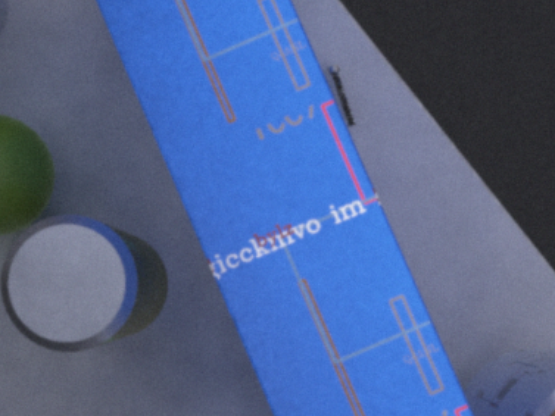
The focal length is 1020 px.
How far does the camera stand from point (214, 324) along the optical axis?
1.699ft

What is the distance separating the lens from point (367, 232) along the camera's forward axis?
0.32 metres

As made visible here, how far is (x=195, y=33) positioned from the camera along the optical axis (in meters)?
0.33

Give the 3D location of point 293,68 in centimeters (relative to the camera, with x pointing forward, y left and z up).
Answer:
(32.5, -0.5, 4.4)

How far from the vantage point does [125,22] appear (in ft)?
1.07

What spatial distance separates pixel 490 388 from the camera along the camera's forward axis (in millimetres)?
467

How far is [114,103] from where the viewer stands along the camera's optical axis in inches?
20.72

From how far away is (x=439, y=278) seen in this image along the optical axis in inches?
20.52

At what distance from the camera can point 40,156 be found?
48.3 cm

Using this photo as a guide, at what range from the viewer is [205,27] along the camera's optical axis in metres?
0.33
